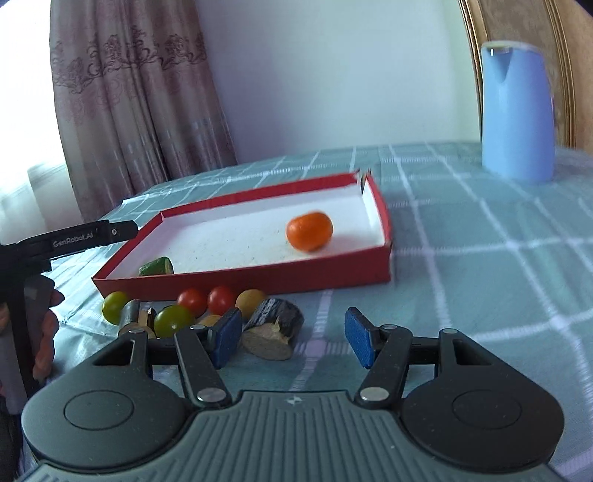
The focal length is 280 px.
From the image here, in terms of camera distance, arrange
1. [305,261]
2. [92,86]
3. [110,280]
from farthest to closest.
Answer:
[92,86] > [110,280] > [305,261]

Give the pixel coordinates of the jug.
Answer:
(517, 111)

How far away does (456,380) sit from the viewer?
55 mm

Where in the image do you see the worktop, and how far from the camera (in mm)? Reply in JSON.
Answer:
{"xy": [482, 267], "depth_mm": 197}

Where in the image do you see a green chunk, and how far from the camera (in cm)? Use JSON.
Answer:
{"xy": [158, 266], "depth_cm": 26.6}

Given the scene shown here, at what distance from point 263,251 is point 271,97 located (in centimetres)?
114.2

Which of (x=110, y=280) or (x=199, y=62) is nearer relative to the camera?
(x=110, y=280)

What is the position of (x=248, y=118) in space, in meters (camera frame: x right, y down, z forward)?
(-0.235, -0.660, 1.304)

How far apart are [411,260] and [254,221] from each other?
0.214m

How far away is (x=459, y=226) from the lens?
10.12 inches

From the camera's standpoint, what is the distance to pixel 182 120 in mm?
1199

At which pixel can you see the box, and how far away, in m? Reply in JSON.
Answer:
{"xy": [259, 282], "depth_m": 0.220}

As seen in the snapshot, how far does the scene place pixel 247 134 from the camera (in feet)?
4.447

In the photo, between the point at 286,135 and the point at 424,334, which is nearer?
the point at 424,334

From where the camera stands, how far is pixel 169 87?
3.610 feet

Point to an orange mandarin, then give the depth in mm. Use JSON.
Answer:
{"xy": [310, 231], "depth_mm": 256}

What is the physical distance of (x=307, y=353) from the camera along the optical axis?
0.171 m

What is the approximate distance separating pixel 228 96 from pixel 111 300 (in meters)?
1.361

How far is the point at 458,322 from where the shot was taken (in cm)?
16.0

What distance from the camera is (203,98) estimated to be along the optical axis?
125.7 centimetres

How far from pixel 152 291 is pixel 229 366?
12.3cm

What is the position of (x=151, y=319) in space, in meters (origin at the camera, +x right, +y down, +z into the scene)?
(-0.116, 0.058, 0.199)
